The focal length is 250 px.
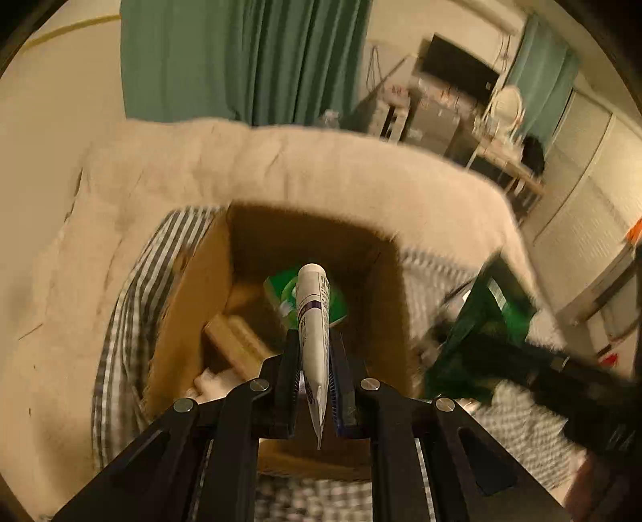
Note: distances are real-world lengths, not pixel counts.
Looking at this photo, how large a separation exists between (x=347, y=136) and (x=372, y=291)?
49.1cm

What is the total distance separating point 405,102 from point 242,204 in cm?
190.3

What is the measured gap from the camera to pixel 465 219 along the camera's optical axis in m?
0.530

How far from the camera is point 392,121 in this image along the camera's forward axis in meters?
1.528

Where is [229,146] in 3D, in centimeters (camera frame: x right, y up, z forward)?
(-19.8, 30.8, 51.6)

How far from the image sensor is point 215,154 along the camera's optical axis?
1.634ft

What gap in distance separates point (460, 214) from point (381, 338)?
45.2 cm

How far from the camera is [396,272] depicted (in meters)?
0.270

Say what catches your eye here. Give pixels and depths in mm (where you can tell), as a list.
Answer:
- open cardboard box (188, 321): 230 mm
- cream bed (321, 168): 498 mm
- green packet (337, 305): 298 mm
- white tube (313, 317)
- sachet (482, 321)
- tan block (236, 345): 269 mm

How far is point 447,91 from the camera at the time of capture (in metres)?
1.490

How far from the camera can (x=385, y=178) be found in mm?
507

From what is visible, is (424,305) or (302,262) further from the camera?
(424,305)

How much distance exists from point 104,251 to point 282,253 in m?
0.355

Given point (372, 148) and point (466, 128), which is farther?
point (466, 128)

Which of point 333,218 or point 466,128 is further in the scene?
point 466,128

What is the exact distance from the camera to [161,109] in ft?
2.609

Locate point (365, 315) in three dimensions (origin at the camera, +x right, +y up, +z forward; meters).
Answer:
(0.075, -0.056, 0.335)

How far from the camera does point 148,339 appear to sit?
25.6 cm
